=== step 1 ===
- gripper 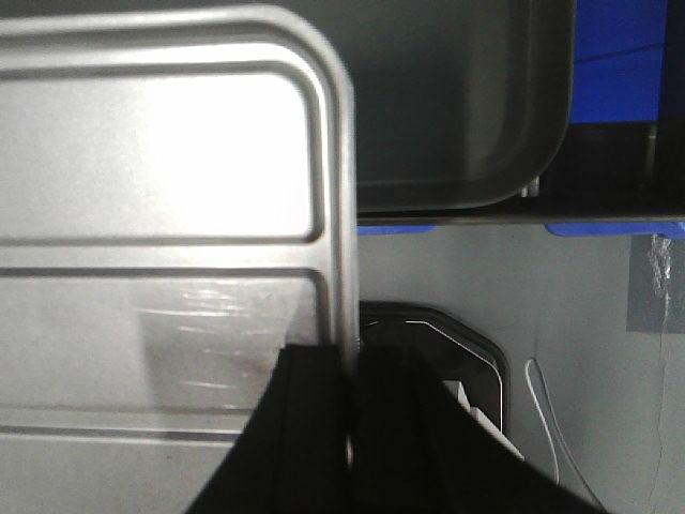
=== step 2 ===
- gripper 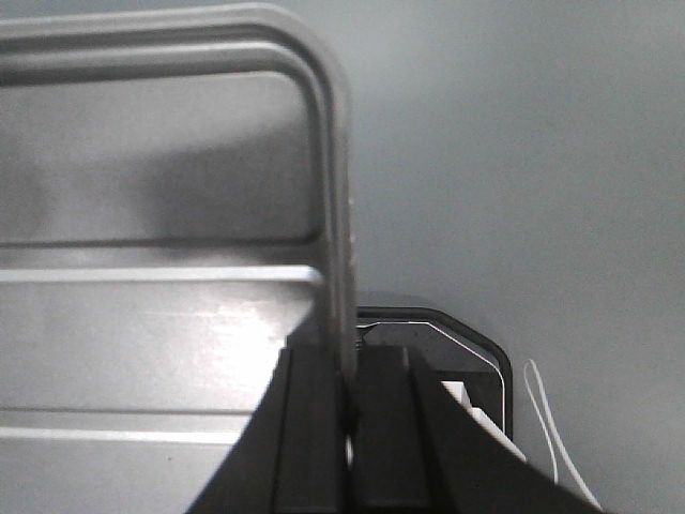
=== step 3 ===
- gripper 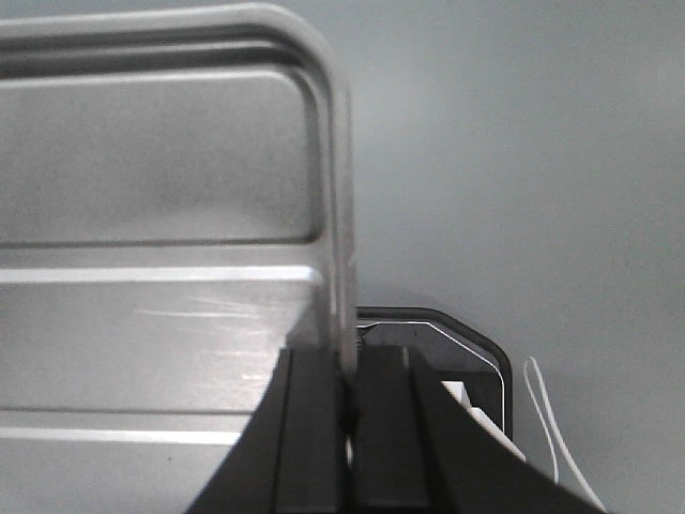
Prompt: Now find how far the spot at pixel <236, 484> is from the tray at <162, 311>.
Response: 8.1 centimetres

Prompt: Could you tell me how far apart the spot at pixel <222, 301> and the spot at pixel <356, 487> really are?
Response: 7.4 centimetres

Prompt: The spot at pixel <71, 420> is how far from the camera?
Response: 16.0 centimetres

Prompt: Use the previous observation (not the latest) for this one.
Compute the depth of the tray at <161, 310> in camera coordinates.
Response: 14.7 centimetres

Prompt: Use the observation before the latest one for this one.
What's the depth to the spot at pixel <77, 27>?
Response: 11.5 centimetres

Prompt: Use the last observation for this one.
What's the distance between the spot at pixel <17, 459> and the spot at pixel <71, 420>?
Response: 2.6 centimetres

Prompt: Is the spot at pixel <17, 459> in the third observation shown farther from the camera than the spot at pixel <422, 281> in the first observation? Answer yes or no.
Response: no

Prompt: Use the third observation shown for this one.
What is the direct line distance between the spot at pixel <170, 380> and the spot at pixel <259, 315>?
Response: 3.7 centimetres

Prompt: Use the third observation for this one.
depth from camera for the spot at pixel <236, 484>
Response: 7.3 centimetres

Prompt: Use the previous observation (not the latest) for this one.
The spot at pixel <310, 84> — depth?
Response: 12.5 centimetres

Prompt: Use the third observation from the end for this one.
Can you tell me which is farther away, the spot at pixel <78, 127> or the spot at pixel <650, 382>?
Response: the spot at pixel <650, 382>

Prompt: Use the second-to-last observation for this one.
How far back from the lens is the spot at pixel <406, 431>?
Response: 8.8 centimetres

